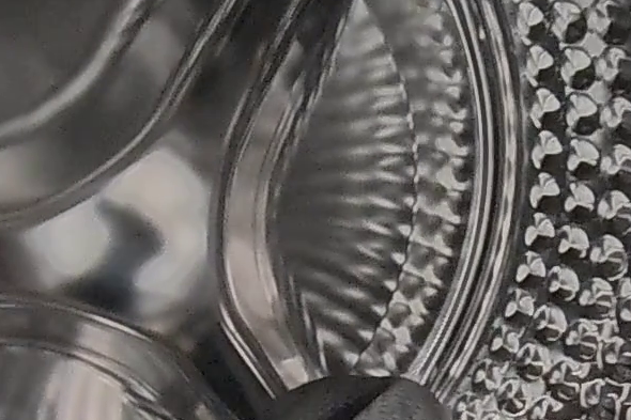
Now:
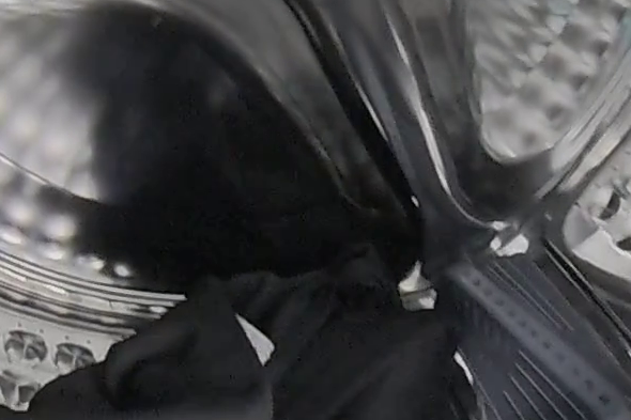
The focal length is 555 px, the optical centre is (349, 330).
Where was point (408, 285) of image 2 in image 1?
out of view
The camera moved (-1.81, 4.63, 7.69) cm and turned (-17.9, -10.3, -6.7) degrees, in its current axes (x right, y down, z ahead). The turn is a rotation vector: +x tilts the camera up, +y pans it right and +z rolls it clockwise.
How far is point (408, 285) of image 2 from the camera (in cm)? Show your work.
Match in image 1: out of view, so can't triangulate
Depth by eye ≈ 34.9 cm
